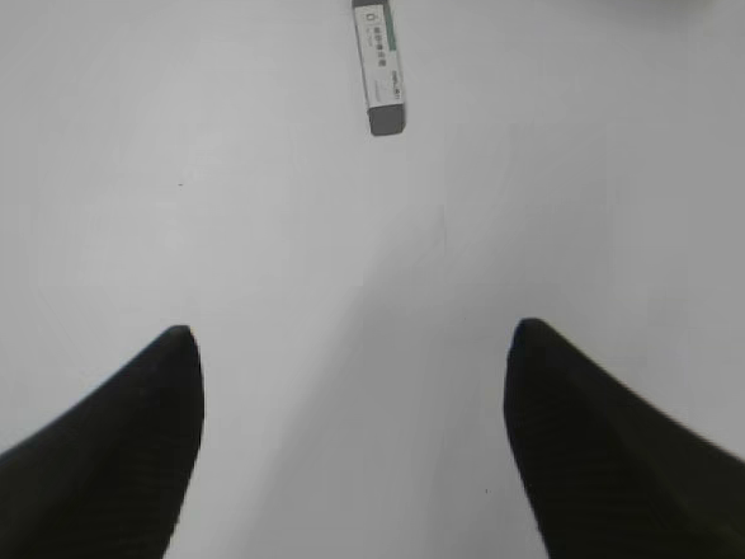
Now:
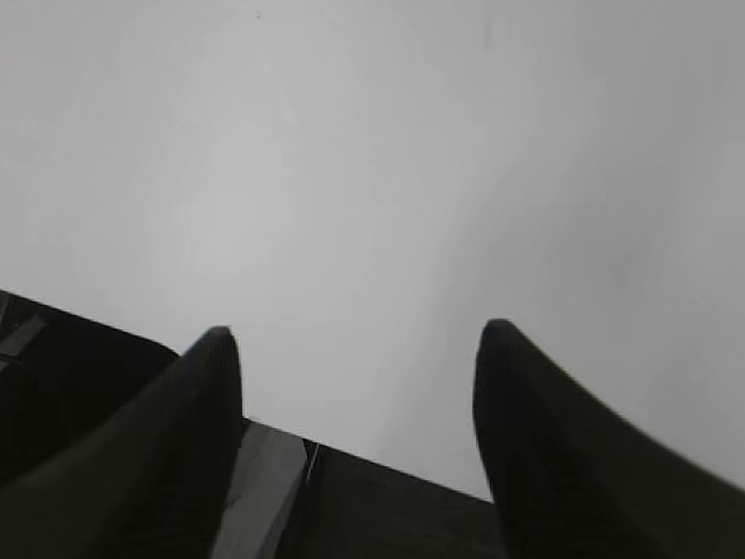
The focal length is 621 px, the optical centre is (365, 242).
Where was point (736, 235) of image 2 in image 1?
hidden
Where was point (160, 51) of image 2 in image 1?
[50, 213]
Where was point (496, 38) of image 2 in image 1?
[456, 251]
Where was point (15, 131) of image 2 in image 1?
out of view
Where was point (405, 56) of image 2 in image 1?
[351, 257]
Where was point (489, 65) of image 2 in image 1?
[445, 279]
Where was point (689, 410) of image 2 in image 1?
out of view
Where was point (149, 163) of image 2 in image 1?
[10, 349]
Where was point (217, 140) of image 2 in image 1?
[106, 329]
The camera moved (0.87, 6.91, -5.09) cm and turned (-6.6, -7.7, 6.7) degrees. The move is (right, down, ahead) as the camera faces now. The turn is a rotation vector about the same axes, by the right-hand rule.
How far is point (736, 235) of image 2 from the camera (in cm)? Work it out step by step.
In image 1: hidden, so can't triangulate
Estimated depth ~ 32.1 cm
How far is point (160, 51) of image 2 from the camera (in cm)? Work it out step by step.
In image 1: (50, 213)
Lens distortion: small
Without the rotation = (50, 213) rotated by (6.6, 7.7, -6.7) degrees = (141, 175)
Parallax in y = 175 - 51 = 124 px
Pixels from centre = 175 - 242 = -67 px
Depth = (focal length * move down - pixels from centre * move ahead) / parallax = (621 * 6.91 - (-67) * (-5.09)) / 124 = (4291.11 - 341.03) / 124 = 3950.08 / 124 = 31.9 cm
